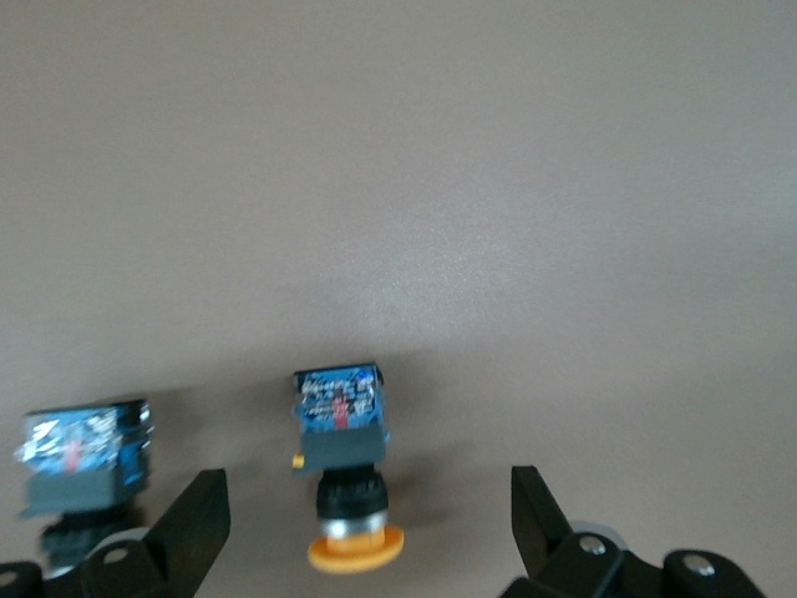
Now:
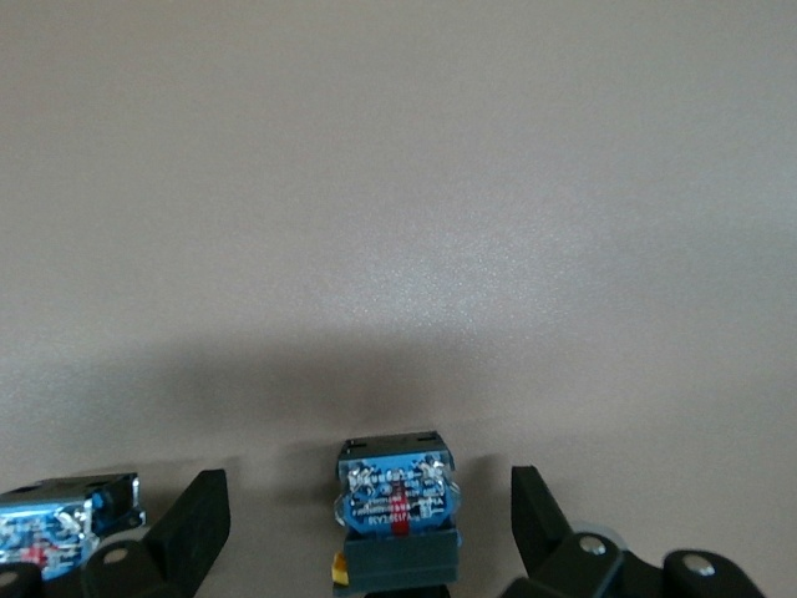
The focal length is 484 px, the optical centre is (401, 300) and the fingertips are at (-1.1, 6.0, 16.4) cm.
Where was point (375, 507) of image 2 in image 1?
[322, 408]
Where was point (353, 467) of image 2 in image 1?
[306, 380]
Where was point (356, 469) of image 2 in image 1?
[308, 381]
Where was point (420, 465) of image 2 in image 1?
[355, 377]
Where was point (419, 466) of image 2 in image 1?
[354, 378]
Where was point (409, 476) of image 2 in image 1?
[346, 385]
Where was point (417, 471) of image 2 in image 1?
[353, 381]
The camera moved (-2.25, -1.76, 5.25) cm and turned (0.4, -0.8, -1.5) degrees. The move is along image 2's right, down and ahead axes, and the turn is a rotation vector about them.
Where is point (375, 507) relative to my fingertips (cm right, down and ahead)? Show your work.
Same point in image 1: (322, 408)
Lens distortion: small
With the camera's turn undone = (322, 408) rotated by (-0.4, 0.8, 1.5) degrees = (326, 409)
Disparity in y = 409 − 507 = -98 px
Pixels from centre = 409 − 300 = 109 px
Depth = (focal length × move down − pixels from centre × move ahead) ÷ disparity = (484 × (-1.76) − 109 × 5.25) ÷ (-98) = (-851.84 − 572.25) ÷ (-98) = -1424.09 ÷ (-98) = 14.5 cm
Right of the camera = (x − centre x) × depth ÷ focal length = (375 − 401) × 14.5 ÷ 484 = -0.8 cm
Down from the camera = (y − centre y) × depth ÷ focal length = (507 − 300) × 14.5 ÷ 484 = 6.2 cm
From the fingertips = (right, down, depth) − fingertips = (-0.8, 6.2, 14.5) − (-1.1, 6.0, 16.4) = (0.3, 0.2, -1.9) cm
Between the fingers? yes
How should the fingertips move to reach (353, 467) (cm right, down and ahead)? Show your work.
Same point in image 1: (306, 380)
Lens distortion: small
With the camera's turn undone = (306, 380) rotated by (-0.4, 0.8, 1.5) degrees = (311, 381)
Disparity in y = 381 − 467 = -86 px
Pixels from centre = 381 − 300 = 81 px
Depth = (focal length × move down − pixels from centre × move ahead) ÷ disparity = (484 × (-1.76) − 81 × 5.25) ÷ (-86) = (-851.84 − 425.25) ÷ (-86) = -1277.09 ÷ (-86) = 14.8 cm
Right of the camera = (x − centre x) × depth ÷ focal length = (353 − 401) × 14.8 ÷ 484 = -1.5 cm
Down from the camera = (y − centre y) × depth ÷ focal length = (467 − 300) × 14.8 ÷ 484 = 5.1 cm
From the fingertips = (right, down, depth) − fingertips = (-1.5, 5.1, 14.8) − (-1.1, 6.0, 16.4) = (-0.4, -0.9, -1.6) cm
Between the fingers? yes
